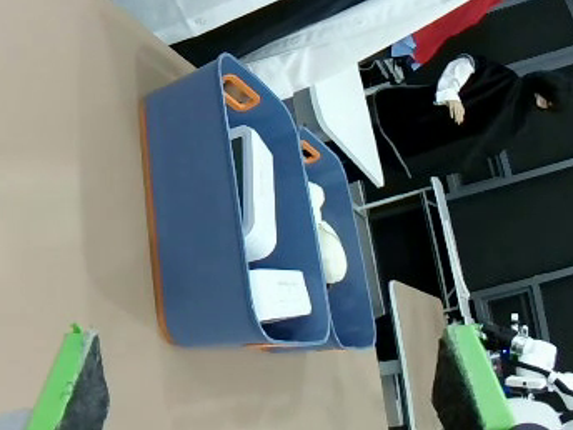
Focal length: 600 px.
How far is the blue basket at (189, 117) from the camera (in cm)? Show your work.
Physical size ≈ 25.5 cm
Opposite edges: (210, 64), (248, 346)
Size in the image = √((248 - 210)² + (346 - 64)²) = 285 px
Distance = focal length × physical size / size in the image = 600 × 25.5 / 285 = 53.7 cm
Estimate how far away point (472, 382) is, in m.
0.112
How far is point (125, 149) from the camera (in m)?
0.543
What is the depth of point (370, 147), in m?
1.798
